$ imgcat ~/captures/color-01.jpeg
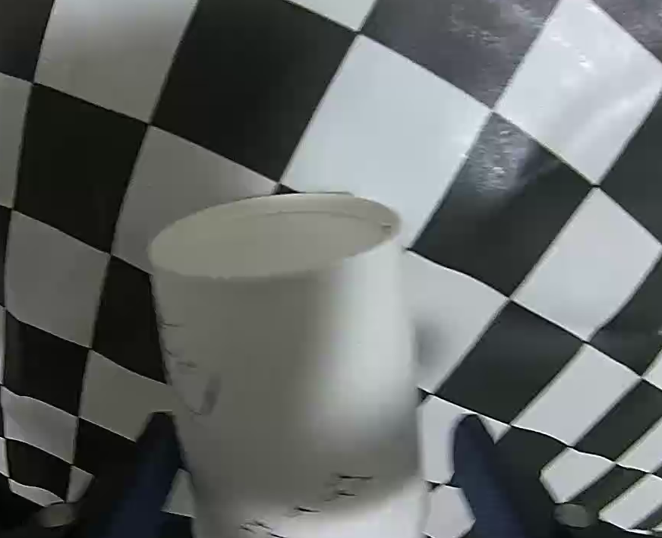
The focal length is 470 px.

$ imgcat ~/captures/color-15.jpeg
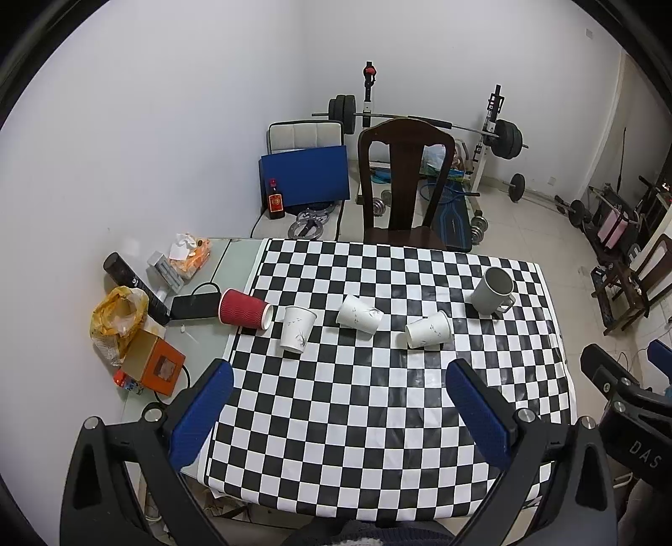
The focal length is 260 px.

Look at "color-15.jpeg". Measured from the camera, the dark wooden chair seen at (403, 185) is 107.8 cm away.
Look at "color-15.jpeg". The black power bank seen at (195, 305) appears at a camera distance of 61.7 cm.
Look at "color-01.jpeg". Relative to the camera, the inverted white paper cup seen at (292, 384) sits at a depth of 8.1 cm.
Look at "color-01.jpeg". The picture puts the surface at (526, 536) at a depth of 6.7 cm.
